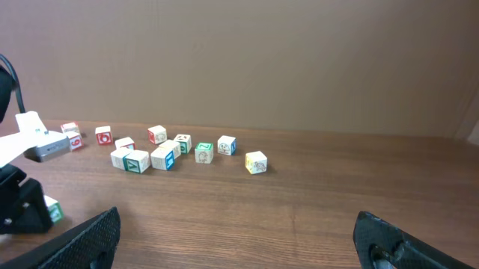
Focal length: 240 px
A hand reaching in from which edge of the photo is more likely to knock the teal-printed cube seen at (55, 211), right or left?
Left
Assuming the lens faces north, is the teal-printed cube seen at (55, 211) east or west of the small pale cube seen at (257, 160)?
West
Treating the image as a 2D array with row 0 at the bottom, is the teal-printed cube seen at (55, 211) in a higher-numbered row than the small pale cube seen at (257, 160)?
No
